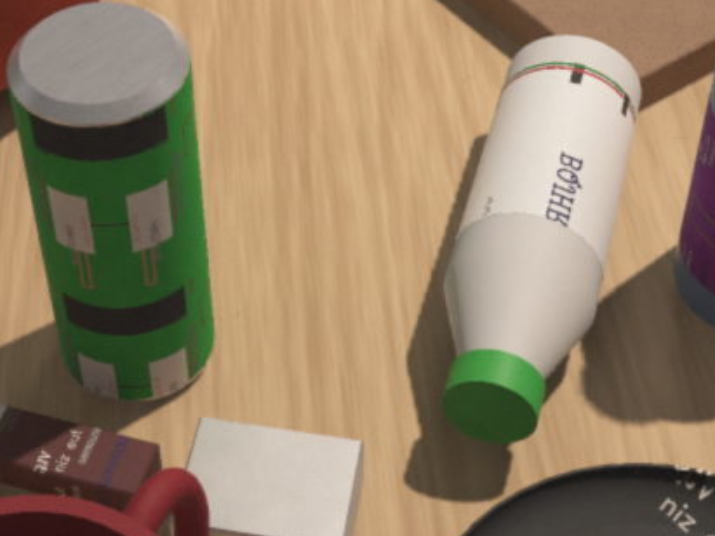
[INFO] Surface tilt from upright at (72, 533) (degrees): 0
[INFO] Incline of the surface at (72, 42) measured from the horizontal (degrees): 0
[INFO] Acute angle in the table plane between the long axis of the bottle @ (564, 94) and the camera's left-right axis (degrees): 75
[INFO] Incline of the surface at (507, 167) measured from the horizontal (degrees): 31
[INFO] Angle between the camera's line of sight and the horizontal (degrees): 48
